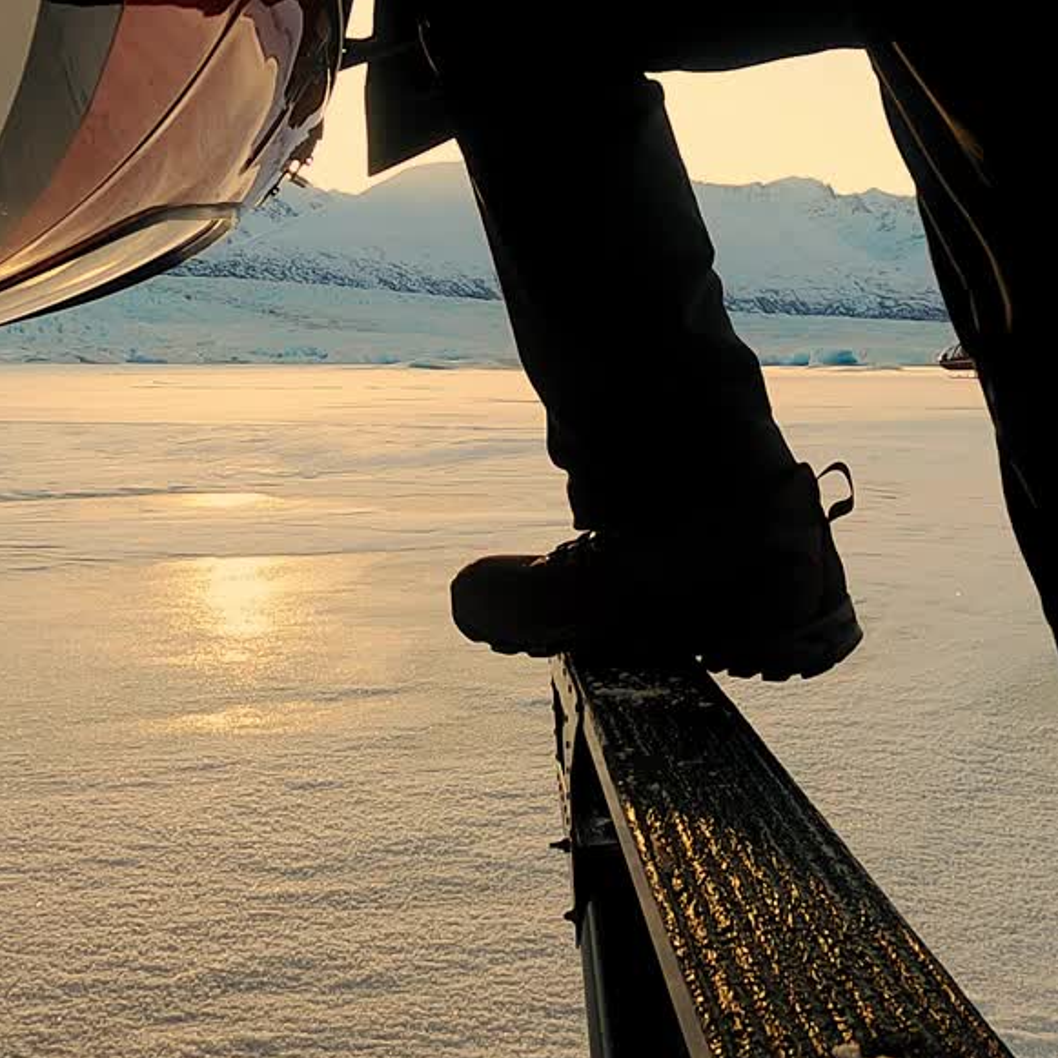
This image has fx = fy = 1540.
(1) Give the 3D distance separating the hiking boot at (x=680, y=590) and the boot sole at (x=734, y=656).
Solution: Approximately 79mm.
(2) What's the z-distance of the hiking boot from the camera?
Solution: Approximately 1154mm.
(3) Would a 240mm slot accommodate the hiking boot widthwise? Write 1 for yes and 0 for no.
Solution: 1
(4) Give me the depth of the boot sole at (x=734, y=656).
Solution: Approximately 1190mm.
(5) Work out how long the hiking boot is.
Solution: Approximately 302mm.
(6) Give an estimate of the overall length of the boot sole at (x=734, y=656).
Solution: Approximately 303mm.
